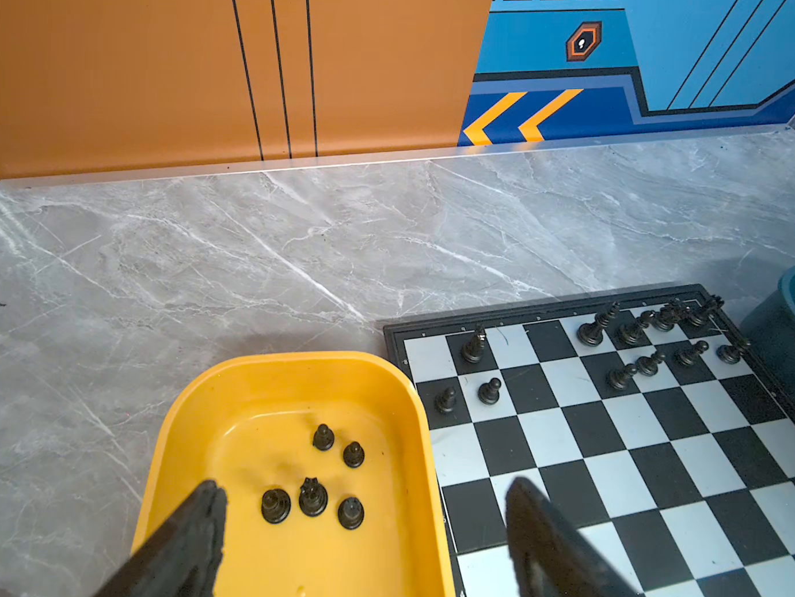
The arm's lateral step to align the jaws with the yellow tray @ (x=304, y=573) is 0.037 m to the left.
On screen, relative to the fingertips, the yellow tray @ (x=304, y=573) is lower.
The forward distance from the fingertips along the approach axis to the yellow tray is 0.081 m.
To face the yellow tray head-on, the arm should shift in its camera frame down.
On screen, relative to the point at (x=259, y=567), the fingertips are higher.
